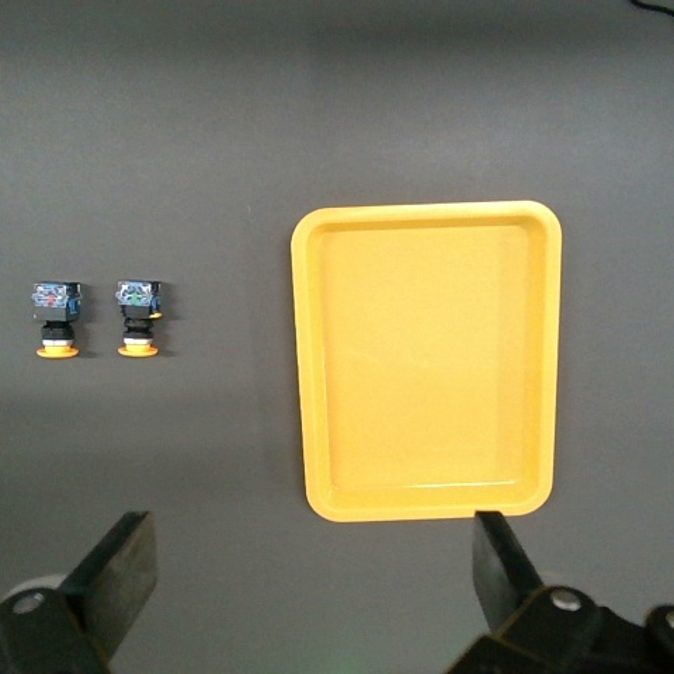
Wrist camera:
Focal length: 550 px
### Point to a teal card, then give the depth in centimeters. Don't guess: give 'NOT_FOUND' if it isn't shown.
NOT_FOUND

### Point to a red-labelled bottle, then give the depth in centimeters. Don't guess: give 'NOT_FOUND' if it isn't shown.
NOT_FOUND

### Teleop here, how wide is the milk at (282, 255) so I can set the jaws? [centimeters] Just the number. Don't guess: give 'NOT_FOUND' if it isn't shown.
NOT_FOUND

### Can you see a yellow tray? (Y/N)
Y

